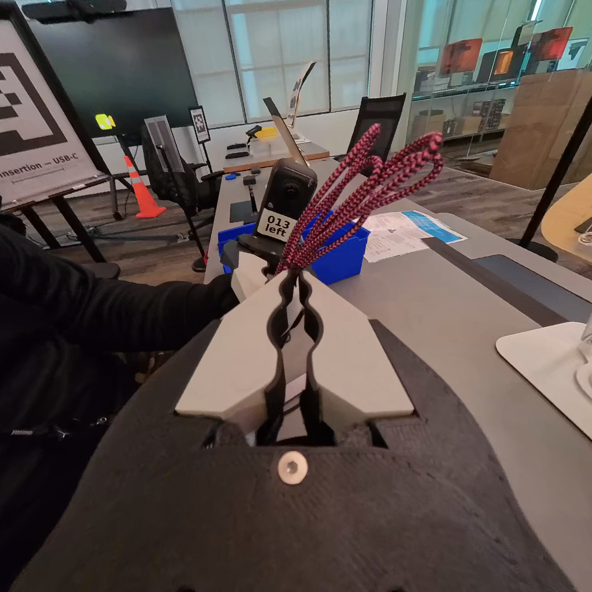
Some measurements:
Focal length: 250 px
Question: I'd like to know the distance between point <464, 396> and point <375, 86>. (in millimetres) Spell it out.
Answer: five thousand six hundred sixty-four millimetres

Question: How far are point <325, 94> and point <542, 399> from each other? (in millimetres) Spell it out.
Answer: five thousand four hundred fifty-five millimetres

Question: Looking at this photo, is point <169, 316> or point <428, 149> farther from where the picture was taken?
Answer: point <169, 316>

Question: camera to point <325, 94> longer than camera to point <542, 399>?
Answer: yes

